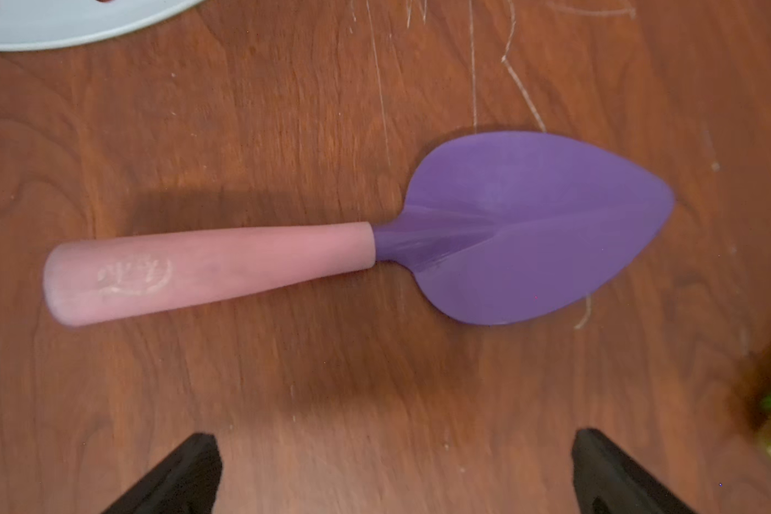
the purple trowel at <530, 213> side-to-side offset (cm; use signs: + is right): +5.2
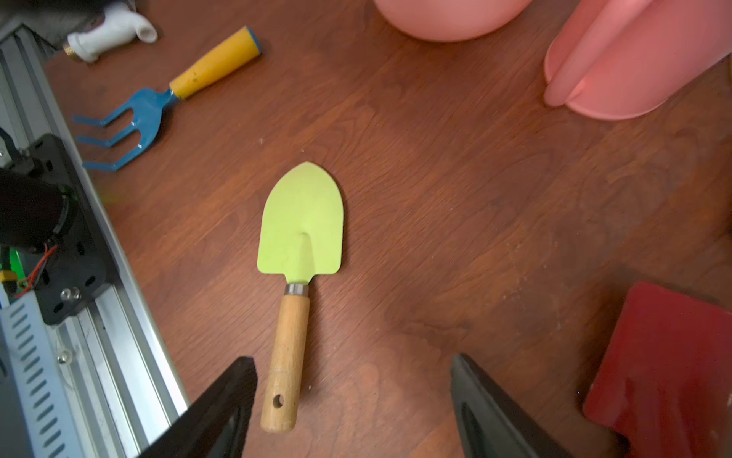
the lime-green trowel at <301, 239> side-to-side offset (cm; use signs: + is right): -4.7
